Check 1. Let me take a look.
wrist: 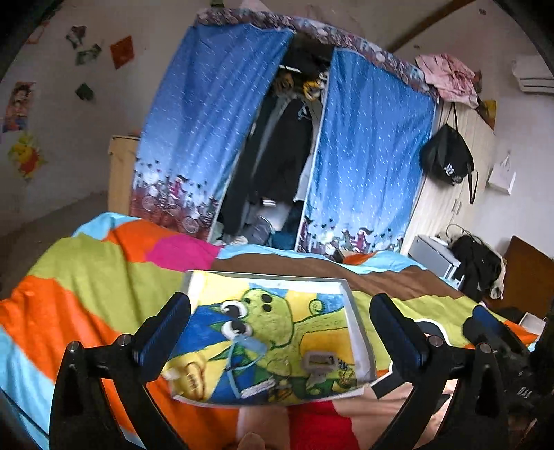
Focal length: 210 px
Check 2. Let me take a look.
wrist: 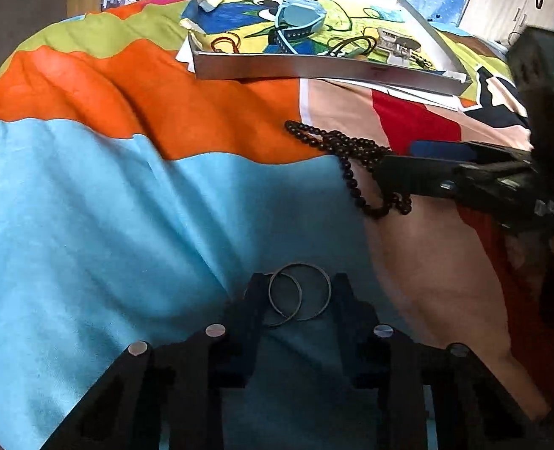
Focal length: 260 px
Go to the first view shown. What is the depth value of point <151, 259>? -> Approx. 18.1 inches.
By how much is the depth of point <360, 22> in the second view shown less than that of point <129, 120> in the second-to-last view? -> 54.9 inches.
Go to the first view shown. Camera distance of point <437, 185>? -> Approx. 42.2 inches.
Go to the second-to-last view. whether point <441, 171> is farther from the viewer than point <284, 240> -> No.
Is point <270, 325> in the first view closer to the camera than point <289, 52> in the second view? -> No.
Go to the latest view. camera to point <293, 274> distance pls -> Approx. 4.6 inches.
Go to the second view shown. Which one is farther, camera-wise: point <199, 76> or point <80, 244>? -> Point <199, 76>.
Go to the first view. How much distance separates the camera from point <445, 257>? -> Approx. 34.9 inches.
